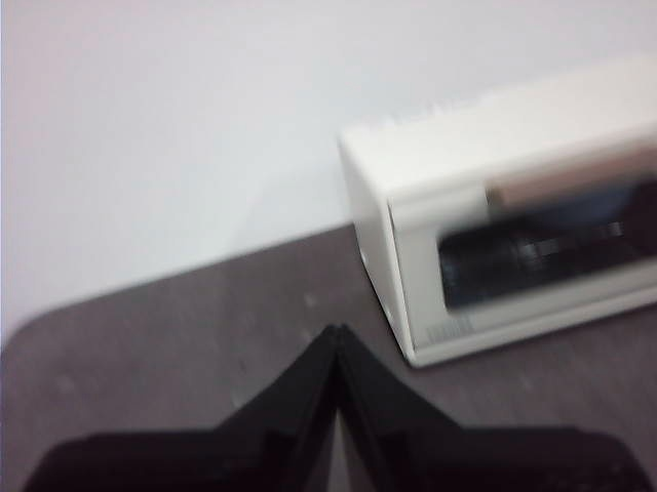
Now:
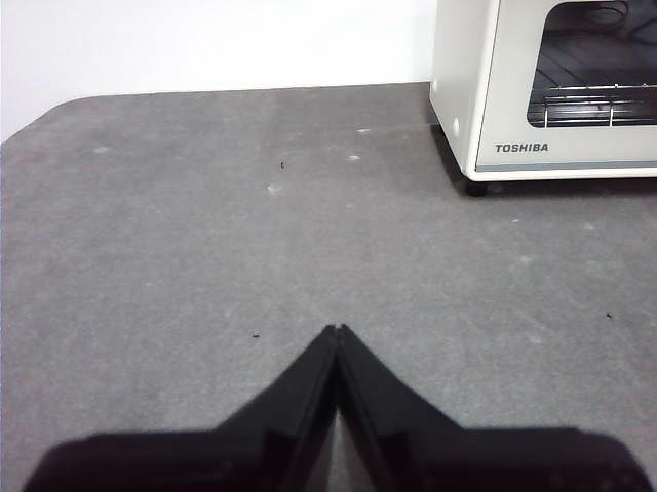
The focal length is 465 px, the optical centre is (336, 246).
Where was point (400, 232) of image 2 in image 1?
hidden
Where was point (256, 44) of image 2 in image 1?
[195, 229]
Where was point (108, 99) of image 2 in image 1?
[63, 312]
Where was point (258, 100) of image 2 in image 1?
[207, 281]
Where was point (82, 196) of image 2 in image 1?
hidden
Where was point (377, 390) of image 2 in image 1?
on the gripper
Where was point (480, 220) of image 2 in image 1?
hidden
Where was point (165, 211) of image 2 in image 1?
hidden
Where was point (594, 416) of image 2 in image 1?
out of view
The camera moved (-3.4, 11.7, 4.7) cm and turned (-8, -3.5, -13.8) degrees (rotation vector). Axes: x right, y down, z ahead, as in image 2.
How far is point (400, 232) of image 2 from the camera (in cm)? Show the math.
Same point in image 1: hidden, so can't triangulate
Estimated depth ≈ 37.0 cm
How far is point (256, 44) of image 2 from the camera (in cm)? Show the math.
Same point in image 1: (195, 229)
Lens distortion: small
Without the rotation = (195, 229) rotated by (8, 3.5, 13.8) degrees = (239, 134)
Parallax in y = 134 - 44 = 90 px
Pixels from centre = 134 - 246 = -112 px
Depth = (focal length · move down - pixels from centre · move ahead) / parallax = (465 · 11.7 - (-112) · 4.7) / 90 = (5440.5 - (-526.4)) / 90 = 5966.9 / 90 = 66.3 cm
